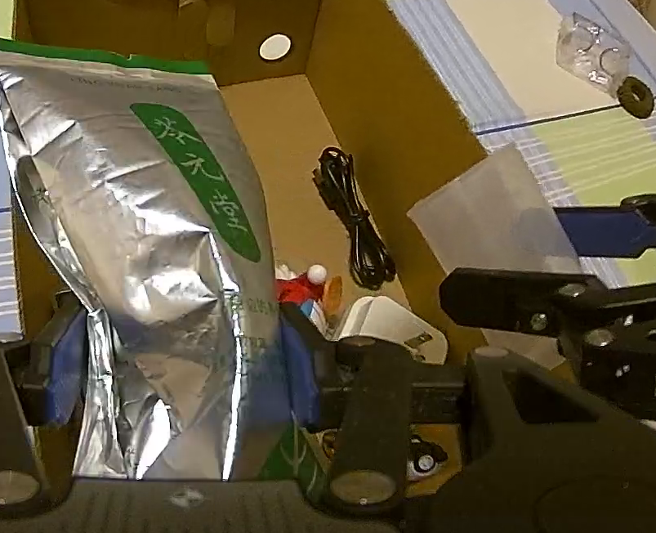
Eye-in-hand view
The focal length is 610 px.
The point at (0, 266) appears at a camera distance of 0.34 metres.
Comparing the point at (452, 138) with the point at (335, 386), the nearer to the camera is the point at (335, 386).
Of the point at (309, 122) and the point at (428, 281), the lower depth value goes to the point at (428, 281).
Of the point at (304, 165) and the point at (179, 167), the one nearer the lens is the point at (179, 167).
